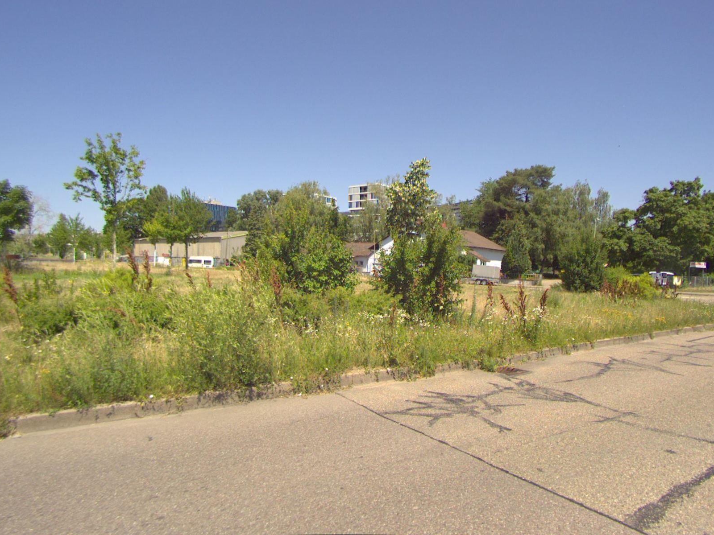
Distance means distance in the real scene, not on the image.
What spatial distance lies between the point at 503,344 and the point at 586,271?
68.7 feet

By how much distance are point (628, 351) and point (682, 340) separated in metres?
2.72

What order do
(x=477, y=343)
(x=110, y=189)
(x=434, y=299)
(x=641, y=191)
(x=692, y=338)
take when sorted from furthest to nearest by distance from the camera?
1. (x=641, y=191)
2. (x=110, y=189)
3. (x=692, y=338)
4. (x=434, y=299)
5. (x=477, y=343)

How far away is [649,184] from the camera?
43433 millimetres

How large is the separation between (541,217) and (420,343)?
7232 centimetres

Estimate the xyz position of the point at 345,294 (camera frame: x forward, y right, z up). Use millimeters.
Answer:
(9512, -262, -553)

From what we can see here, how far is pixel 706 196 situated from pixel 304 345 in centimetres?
5457

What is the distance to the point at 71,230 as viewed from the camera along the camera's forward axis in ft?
185

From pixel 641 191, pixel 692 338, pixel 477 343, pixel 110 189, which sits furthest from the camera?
pixel 641 191

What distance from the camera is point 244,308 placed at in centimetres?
510

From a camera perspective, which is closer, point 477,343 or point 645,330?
point 477,343

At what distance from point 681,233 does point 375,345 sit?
42.9 metres

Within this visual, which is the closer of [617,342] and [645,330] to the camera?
[617,342]

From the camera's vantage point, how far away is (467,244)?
6246 centimetres

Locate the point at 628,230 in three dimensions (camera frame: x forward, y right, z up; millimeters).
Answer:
(41180, 25110, 3241)

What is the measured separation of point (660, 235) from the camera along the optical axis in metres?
40.1

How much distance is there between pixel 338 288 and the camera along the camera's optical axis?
9055mm

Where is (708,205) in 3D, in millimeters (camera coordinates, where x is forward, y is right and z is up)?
(40095, 31448, 5291)

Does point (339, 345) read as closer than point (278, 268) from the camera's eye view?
Yes

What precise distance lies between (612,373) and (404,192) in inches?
474

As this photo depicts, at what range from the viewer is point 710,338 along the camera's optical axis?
11.2 m

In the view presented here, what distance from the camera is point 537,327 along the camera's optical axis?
29.3 feet

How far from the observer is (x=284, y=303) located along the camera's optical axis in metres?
8.20
